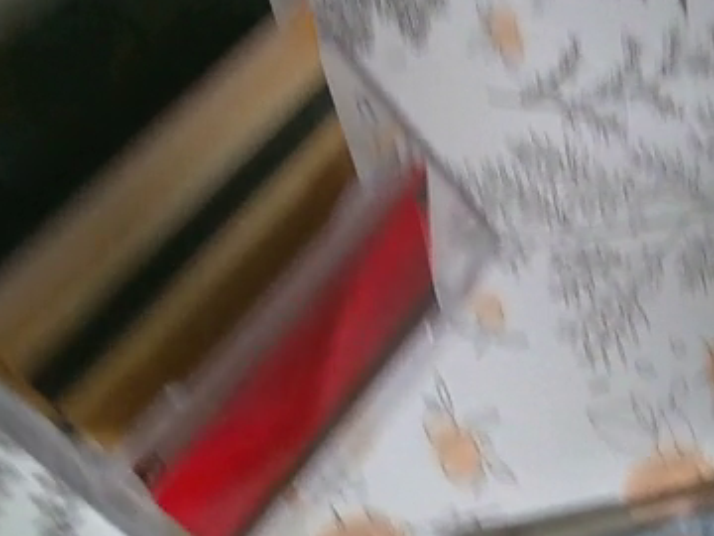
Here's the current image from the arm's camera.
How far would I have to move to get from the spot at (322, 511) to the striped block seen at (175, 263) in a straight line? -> About 87 mm
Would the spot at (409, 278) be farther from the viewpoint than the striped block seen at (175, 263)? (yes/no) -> Yes
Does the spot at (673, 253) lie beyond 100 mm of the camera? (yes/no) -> Yes
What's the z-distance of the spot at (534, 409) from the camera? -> About 230 mm
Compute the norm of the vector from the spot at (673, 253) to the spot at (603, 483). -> About 81 mm
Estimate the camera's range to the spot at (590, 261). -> About 247 mm
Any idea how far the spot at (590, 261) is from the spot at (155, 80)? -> About 156 mm
